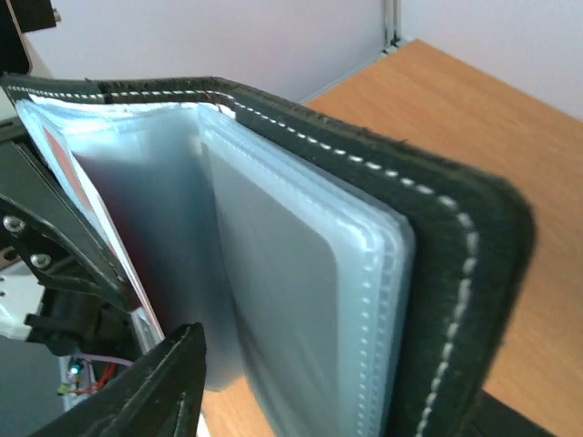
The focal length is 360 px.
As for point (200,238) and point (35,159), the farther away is point (35,159).
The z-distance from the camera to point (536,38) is 54.2 cm.
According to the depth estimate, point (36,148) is 13.7 cm from the camera.
